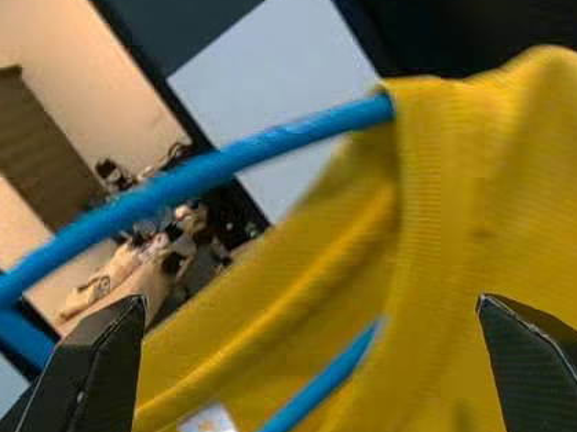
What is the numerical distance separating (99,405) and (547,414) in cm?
6.6

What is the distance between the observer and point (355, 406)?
0.141 m

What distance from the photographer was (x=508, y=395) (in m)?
0.100

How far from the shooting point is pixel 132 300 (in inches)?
4.47

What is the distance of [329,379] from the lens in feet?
0.482

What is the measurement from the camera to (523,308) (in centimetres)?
10.4

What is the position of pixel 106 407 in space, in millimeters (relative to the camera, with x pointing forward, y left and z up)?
(82, 28, -29)

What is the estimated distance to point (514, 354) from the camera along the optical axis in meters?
0.096

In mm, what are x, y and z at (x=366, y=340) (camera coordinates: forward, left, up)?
(146, -20, -33)

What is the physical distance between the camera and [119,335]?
0.310 ft

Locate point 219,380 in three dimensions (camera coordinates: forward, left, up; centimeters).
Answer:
(15.4, 1.9, -4.6)

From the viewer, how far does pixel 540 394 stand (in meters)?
0.087

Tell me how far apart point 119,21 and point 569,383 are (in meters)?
1.011

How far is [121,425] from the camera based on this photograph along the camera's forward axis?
0.090 metres
